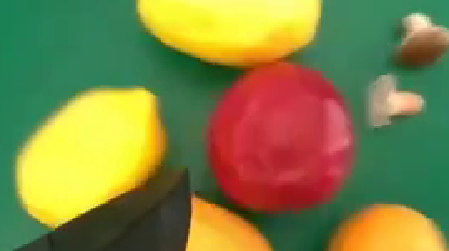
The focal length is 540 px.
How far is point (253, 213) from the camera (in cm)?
26.8
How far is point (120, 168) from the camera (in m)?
0.223
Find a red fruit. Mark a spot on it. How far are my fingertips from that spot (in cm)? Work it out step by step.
Where the fingertips would meet: pixel (349, 204), depth ≈ 11.0 cm
Red fruit: pixel (281, 135), depth ≈ 22.0 cm
Ahead = object depth - fingertip depth = 22.0 - 11.0 = 11.0 cm
Right of the fingertips ≈ -1.7 cm
Down from the fingertips ≈ -0.9 cm
Distance = √(ahead² + right² + down²) = √(11.0² + (-1.7)² + (-0.9)²) = 11.2 cm
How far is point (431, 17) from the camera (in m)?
0.308
